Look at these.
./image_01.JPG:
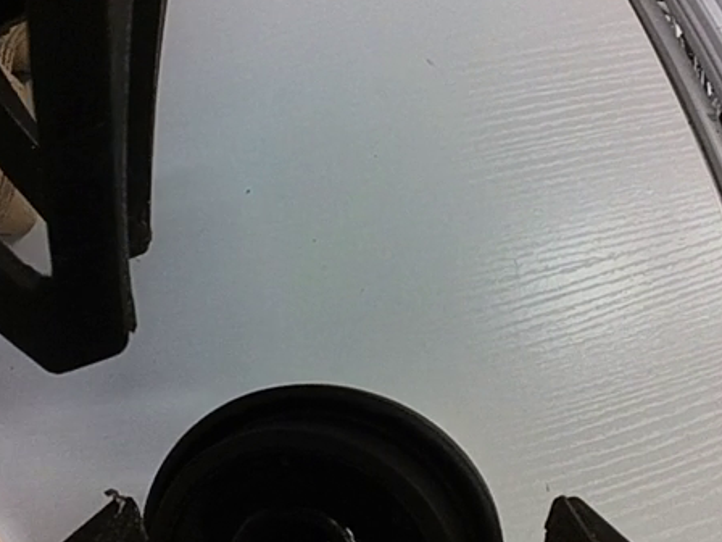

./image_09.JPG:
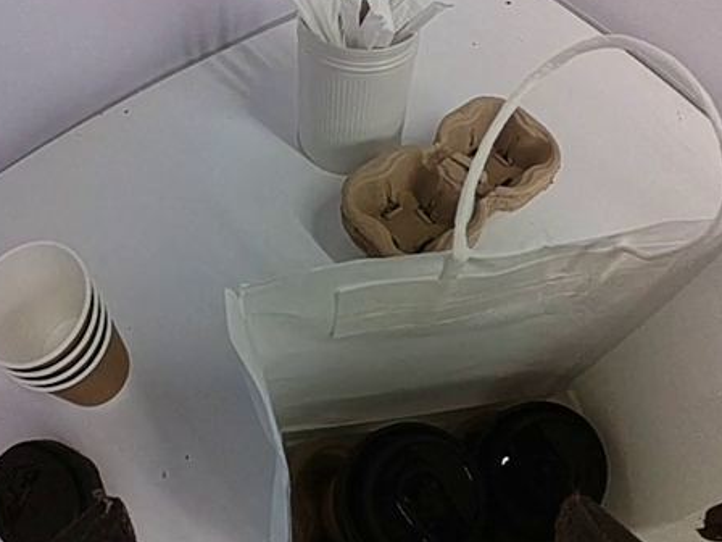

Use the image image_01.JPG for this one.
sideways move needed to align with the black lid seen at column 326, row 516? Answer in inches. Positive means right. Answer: -0.2
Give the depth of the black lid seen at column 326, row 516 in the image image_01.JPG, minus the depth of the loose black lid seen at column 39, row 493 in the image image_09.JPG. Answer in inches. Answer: -8.4
